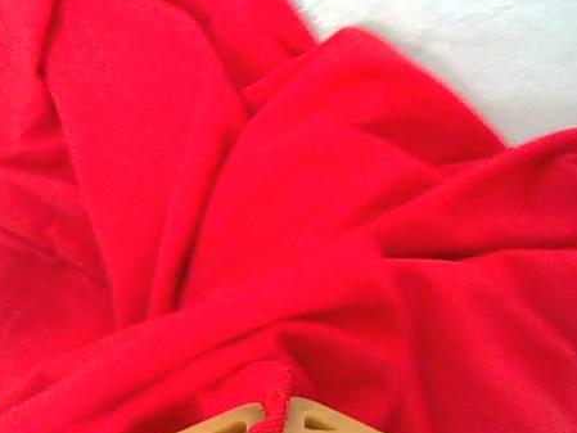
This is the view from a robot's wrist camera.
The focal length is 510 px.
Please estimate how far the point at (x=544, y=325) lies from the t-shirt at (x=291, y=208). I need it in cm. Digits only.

9.9

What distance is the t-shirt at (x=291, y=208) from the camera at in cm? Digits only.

20.3

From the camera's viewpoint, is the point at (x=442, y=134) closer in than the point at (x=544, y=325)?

No

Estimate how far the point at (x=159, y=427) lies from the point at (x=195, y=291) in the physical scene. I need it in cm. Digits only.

9.7

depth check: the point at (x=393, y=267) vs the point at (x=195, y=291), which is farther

point at (x=195, y=291)

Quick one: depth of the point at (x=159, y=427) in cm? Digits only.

11.0

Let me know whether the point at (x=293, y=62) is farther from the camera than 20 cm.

Yes

